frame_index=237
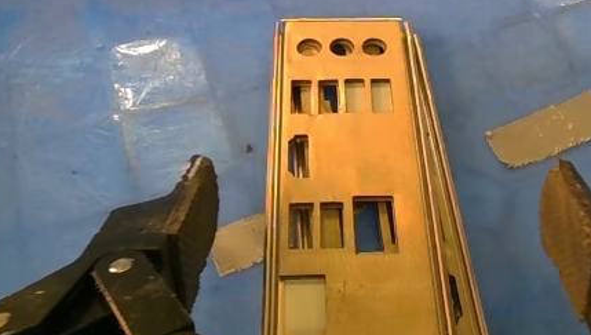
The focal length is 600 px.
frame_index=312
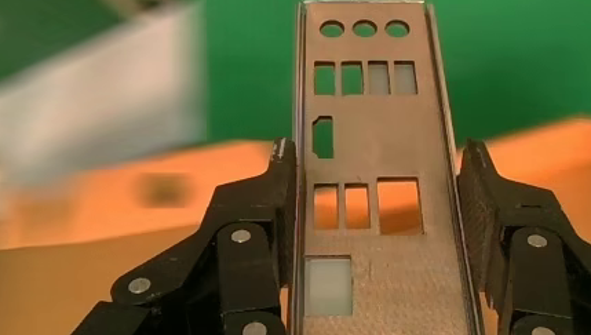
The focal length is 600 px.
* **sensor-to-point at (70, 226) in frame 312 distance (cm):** 41
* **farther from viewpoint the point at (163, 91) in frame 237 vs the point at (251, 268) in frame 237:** point at (163, 91) in frame 237
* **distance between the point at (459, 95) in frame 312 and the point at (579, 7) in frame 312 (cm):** 10
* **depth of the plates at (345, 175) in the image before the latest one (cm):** 17
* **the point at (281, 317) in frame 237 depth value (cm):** 15
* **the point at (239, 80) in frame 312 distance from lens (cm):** 50
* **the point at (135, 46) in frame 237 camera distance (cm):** 22
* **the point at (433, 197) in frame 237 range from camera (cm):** 17
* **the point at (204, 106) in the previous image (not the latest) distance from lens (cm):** 20
